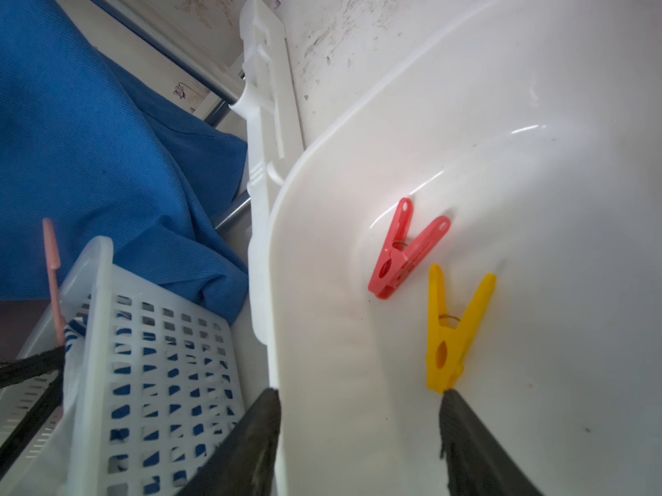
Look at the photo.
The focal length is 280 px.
The image puts point (466, 26) at a depth of 105mm.
Point (61, 264) lies at roughly 221mm from the camera.
The z-distance from the camera to point (409, 124) is 139mm.
